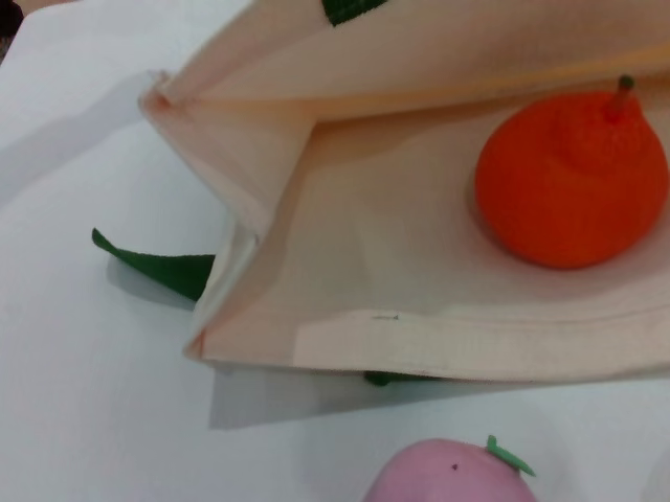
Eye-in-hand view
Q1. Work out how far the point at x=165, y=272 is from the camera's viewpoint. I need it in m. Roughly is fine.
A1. 0.32 m.

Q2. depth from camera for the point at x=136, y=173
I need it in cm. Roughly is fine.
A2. 41 cm.

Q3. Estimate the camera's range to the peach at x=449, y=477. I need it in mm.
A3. 190 mm.

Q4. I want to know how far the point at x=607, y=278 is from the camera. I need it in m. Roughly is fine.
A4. 0.29 m.

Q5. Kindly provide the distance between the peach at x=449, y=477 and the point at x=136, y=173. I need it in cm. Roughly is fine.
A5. 30 cm.

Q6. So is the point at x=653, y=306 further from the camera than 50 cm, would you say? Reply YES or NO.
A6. NO.

